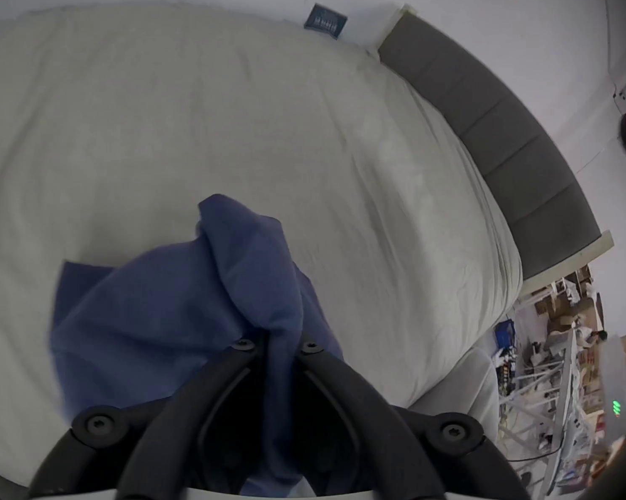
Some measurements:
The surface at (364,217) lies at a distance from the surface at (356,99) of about 33cm.
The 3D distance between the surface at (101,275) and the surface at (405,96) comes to 86cm.
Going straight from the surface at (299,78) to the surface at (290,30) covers 44cm.
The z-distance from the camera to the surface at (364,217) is 32cm.
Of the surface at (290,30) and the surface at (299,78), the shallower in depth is the surface at (299,78).
